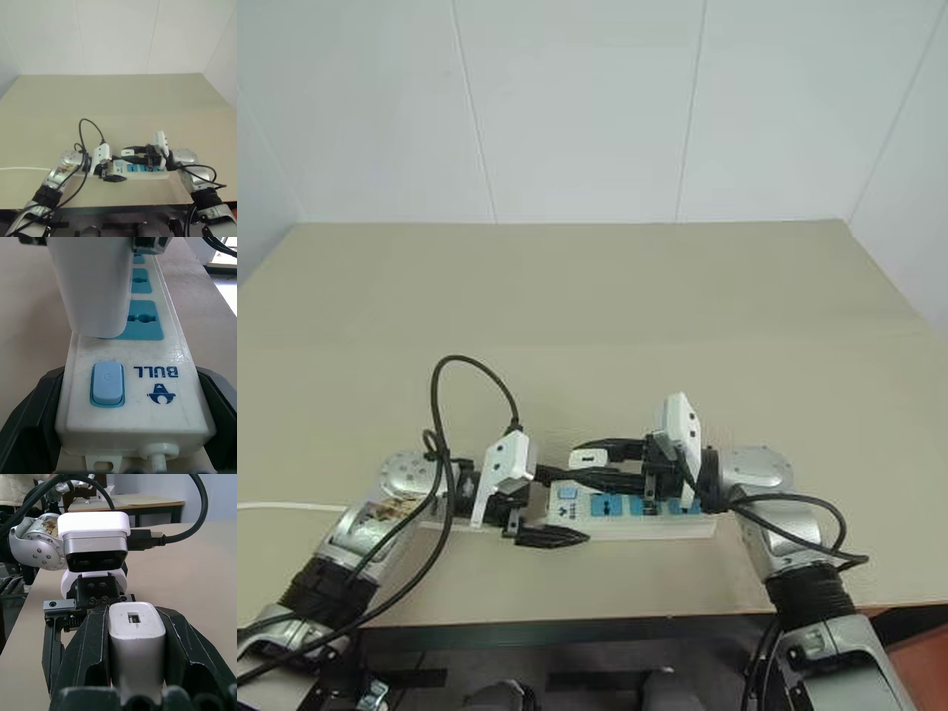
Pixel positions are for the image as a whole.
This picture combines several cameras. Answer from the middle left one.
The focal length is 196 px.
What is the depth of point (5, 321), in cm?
14.7
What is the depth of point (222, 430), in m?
0.066
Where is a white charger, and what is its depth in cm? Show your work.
Position in the image: (93, 286)
Edge pixels: (59, 287), (131, 287)
Size in the image = 131 - 59 = 72 px
Physical size ≈ 2.6 cm
Depth = focal length * physical size / size in the image = 196 * 2.6 / 72 = 7.1 cm
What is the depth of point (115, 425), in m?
0.068
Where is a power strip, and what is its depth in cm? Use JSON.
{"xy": [166, 400], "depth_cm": 7.5}
